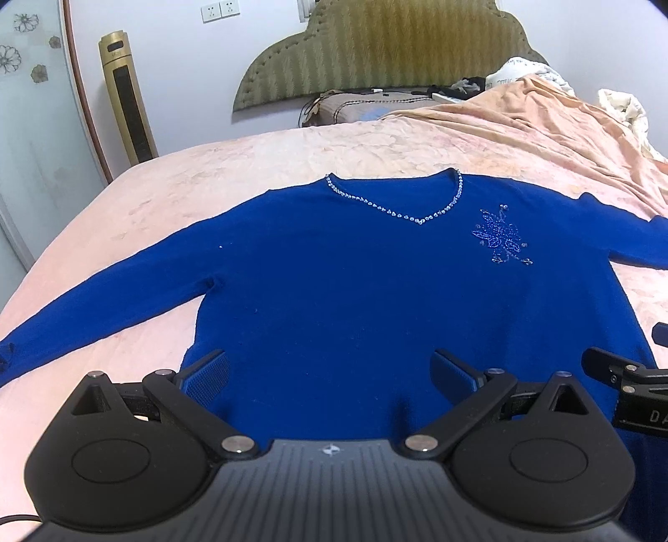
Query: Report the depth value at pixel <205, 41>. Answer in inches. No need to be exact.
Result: 40 inches
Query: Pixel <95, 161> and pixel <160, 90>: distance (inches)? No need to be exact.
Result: 19 inches
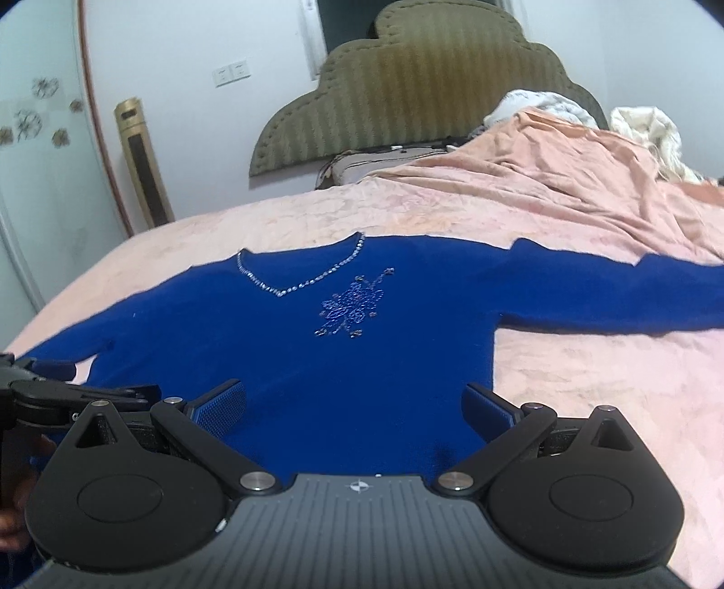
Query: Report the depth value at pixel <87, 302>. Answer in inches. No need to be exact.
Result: 19 inches
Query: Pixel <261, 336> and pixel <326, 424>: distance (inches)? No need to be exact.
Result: 5 inches
